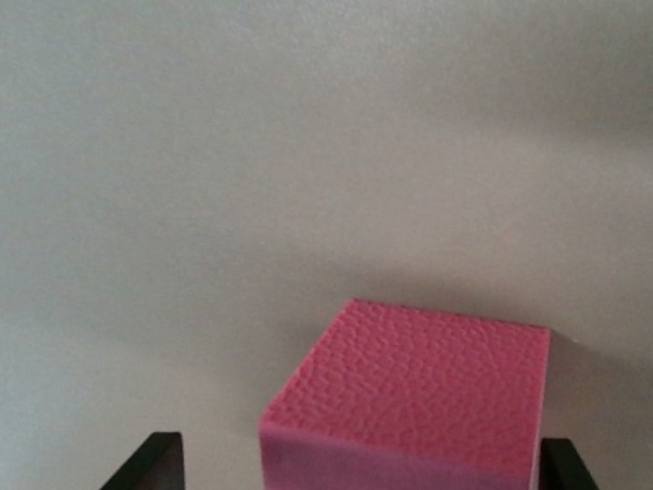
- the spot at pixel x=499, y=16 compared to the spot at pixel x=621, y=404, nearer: the spot at pixel x=499, y=16
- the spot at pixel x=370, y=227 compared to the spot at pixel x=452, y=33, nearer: the spot at pixel x=452, y=33
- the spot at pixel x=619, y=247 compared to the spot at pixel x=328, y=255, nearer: the spot at pixel x=619, y=247
